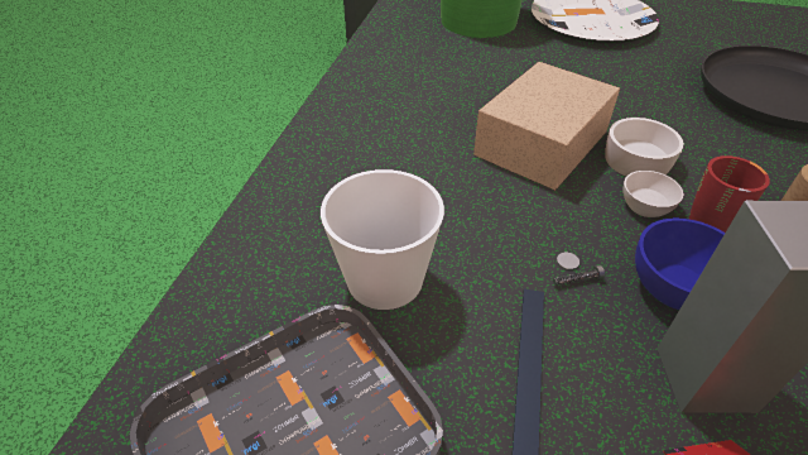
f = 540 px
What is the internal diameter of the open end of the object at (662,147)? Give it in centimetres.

6.3

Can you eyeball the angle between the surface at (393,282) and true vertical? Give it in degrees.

10

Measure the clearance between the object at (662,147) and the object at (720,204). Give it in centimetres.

5.5

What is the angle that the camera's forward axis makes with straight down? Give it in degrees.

46

